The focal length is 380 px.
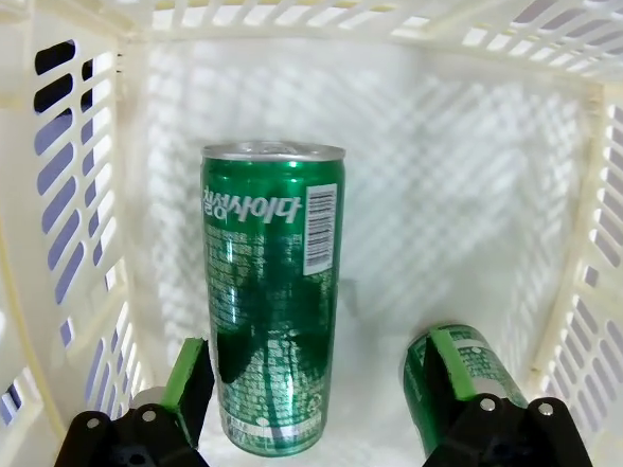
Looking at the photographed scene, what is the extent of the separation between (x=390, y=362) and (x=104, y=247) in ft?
0.506

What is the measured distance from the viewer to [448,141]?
165 mm

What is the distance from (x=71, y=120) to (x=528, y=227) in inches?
8.28

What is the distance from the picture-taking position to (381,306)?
18.8 cm

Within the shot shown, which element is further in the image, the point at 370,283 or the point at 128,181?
the point at 370,283

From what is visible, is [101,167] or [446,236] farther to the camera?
[446,236]

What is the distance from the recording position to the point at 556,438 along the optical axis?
72mm

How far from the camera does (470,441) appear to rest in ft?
0.254

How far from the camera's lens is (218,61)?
0.147m

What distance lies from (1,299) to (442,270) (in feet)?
0.595

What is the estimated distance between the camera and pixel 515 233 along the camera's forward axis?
183 mm

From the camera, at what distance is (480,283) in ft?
0.623

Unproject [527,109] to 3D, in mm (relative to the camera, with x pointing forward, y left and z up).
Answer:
(163, -106, 62)

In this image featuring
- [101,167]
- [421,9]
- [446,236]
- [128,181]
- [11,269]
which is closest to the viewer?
[11,269]

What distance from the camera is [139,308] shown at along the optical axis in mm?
171

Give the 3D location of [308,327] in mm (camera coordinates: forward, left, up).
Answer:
(132, 1, -33)

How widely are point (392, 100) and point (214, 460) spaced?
0.233m

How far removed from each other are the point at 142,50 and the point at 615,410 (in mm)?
280

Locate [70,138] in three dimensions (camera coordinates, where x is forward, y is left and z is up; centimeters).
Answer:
(10.5, 7.8, 3.1)

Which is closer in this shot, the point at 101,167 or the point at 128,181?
the point at 101,167

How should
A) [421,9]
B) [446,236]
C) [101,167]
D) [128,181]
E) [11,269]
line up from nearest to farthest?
1. [11,269]
2. [421,9]
3. [101,167]
4. [128,181]
5. [446,236]

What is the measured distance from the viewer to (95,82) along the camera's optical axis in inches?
4.63

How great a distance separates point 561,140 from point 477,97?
5.7 centimetres
